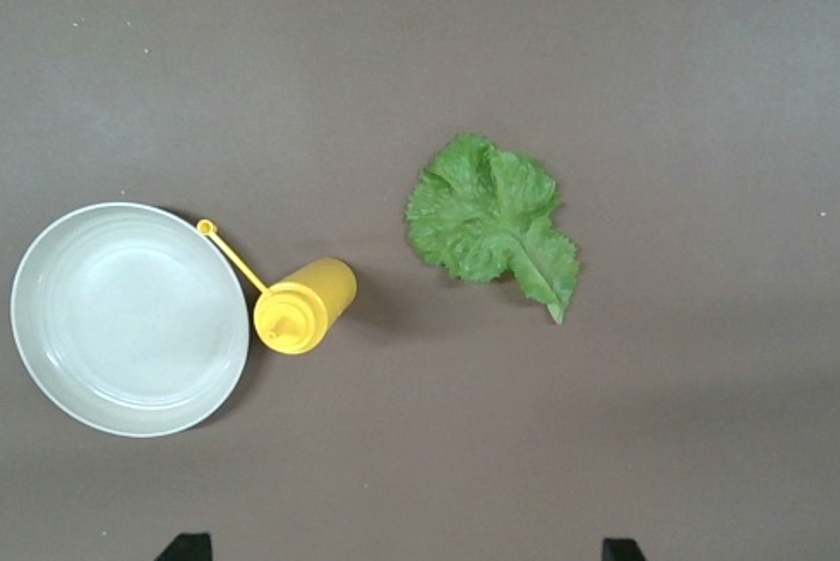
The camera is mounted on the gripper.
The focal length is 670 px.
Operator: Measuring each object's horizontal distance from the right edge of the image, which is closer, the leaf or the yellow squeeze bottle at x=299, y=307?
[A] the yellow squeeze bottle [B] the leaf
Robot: B
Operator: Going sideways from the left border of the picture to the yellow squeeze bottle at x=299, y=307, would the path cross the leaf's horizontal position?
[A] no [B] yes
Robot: A
